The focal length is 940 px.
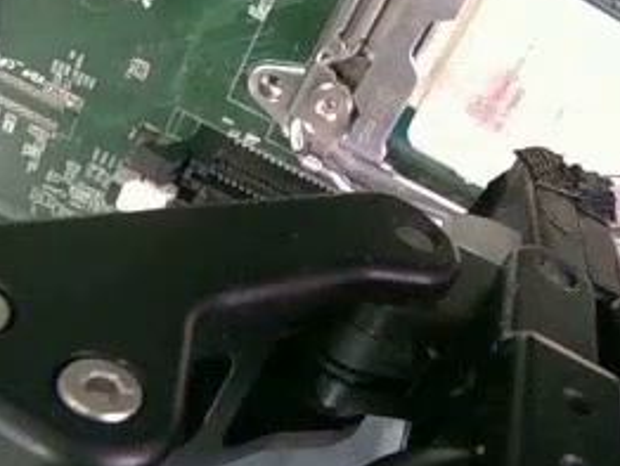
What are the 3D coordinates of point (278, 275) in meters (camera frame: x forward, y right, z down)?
(0.093, -0.003, 0.004)

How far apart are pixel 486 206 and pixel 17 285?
3.44 inches

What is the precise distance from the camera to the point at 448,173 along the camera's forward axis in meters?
0.195

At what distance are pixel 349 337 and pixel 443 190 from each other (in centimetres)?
9.8

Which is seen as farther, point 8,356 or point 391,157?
point 391,157

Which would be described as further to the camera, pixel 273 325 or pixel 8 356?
pixel 273 325

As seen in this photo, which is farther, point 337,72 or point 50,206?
point 50,206

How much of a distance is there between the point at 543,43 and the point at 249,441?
10.6 centimetres

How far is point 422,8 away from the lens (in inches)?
6.99

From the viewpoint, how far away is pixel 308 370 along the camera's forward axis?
108 millimetres

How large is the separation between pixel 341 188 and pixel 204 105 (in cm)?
3.3

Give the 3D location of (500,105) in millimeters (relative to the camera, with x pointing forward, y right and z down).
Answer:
(182, 37, -25)

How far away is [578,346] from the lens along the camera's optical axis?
10.2 centimetres

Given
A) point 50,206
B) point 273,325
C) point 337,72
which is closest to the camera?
point 273,325

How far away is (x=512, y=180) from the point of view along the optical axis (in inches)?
5.72

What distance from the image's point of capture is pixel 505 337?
98 millimetres

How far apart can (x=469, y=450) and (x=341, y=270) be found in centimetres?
2.4

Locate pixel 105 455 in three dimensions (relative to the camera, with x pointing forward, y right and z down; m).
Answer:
(0.069, -0.014, 0.016)

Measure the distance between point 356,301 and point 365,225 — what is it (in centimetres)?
1.0

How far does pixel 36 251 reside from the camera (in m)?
0.084

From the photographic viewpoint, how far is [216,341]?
3.52 inches

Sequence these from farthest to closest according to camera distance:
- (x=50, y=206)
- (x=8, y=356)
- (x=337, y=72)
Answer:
(x=50, y=206)
(x=337, y=72)
(x=8, y=356)

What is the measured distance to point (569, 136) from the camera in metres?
0.183
